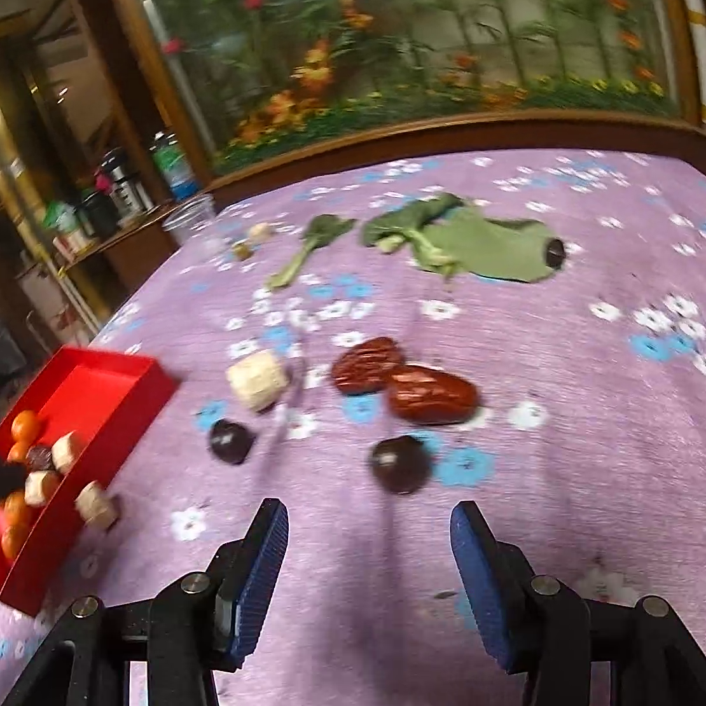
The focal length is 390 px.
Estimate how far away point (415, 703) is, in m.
0.114
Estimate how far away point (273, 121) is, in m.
1.082
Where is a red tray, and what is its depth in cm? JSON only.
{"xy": [98, 396], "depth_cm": 32.6}
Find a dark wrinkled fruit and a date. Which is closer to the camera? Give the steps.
Dark wrinkled fruit: at (399, 462), depth ≈ 16.7 cm
Date: at (364, 367), depth ≈ 21.9 cm
Depths: 16.7 < 21.9
Closer: dark wrinkled fruit
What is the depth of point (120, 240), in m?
1.318
